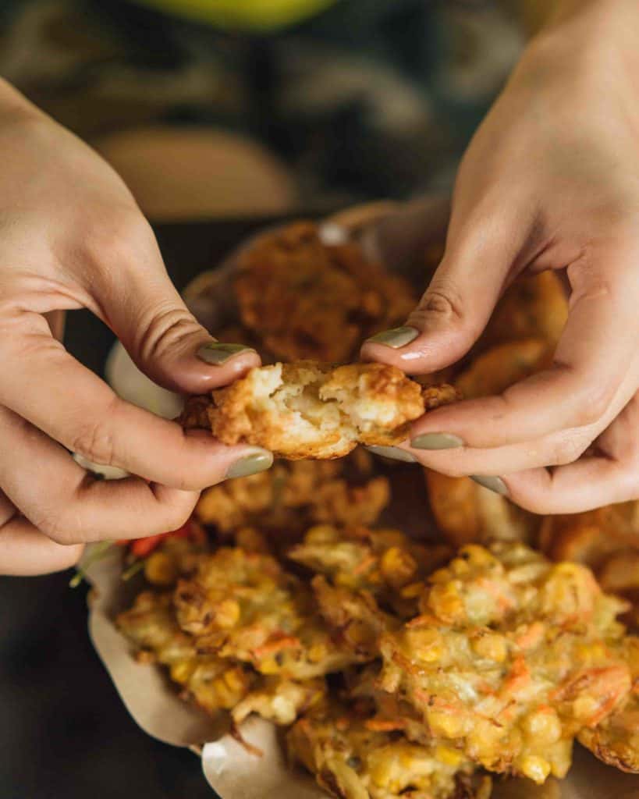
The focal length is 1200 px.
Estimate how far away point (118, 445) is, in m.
0.27
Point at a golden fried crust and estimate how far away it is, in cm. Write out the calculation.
Pixel: (320, 406)
Edges: (182, 417), (456, 397)
Apparent size = √((456 - 182)² + (417 - 397)²) = 275 px
Physical size ≈ 6.2 cm
Distance from the camera = focal length × physical size / apparent size = 1200 × 6.2 / 275 = 27.1 cm
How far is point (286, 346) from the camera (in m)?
0.38
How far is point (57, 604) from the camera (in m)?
0.36
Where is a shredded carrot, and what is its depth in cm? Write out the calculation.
Pixel: (275, 644)
Edges: (253, 653), (298, 638)
Apparent size = √((298 - 253)² + (653 - 638)²) = 47 px
Physical size ≈ 1.3 cm
Distance from the camera = focal length × physical size / apparent size = 1200 × 1.3 / 47 = 33.2 cm
